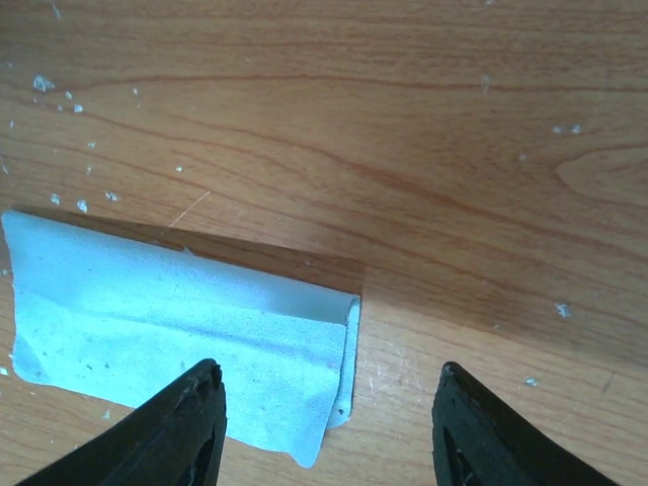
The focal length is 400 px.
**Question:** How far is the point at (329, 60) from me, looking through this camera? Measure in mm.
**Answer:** 110 mm

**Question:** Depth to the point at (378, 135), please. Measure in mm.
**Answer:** 111 mm

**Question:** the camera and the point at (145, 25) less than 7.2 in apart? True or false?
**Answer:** true

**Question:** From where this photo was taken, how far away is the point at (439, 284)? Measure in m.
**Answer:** 0.115 m

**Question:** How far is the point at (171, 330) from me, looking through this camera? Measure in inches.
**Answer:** 5.6 in

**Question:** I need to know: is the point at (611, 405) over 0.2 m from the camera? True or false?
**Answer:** false

